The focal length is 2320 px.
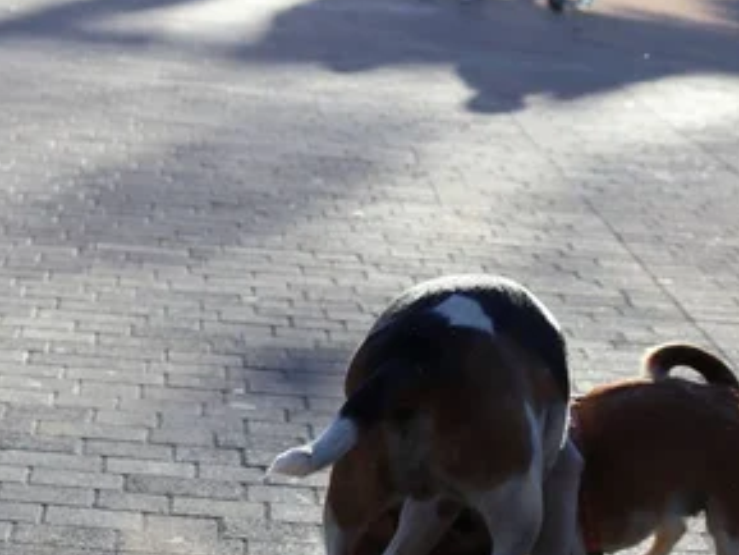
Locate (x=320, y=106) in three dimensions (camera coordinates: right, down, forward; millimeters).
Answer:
(-281, -987, 13412)

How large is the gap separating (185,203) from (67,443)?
3876 mm

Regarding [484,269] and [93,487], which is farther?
[484,269]

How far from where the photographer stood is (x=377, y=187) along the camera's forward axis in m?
11.1

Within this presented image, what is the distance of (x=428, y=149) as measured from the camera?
12234 millimetres

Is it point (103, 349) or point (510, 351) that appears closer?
point (510, 351)

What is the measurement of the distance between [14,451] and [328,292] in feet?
8.28

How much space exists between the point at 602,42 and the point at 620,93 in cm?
268

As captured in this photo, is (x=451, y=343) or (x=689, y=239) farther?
(x=689, y=239)

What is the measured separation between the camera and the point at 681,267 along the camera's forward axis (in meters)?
9.88

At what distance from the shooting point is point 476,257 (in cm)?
970

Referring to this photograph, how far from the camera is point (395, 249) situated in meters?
9.74

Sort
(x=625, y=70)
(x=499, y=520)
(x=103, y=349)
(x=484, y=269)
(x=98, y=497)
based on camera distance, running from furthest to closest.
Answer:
(x=625, y=70), (x=484, y=269), (x=103, y=349), (x=98, y=497), (x=499, y=520)

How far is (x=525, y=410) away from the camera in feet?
16.3

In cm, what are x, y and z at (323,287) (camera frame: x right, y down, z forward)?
(-18, 4, 899)

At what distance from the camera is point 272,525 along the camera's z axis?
611cm

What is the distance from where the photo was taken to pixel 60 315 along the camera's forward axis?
822 cm

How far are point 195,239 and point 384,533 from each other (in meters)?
4.52

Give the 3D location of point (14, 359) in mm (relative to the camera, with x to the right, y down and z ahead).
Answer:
(-1172, 269, 7592)

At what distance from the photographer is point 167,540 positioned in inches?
233

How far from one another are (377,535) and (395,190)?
5.81 m

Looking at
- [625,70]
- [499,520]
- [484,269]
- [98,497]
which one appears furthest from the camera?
[625,70]

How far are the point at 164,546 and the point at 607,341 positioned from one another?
9.56 ft
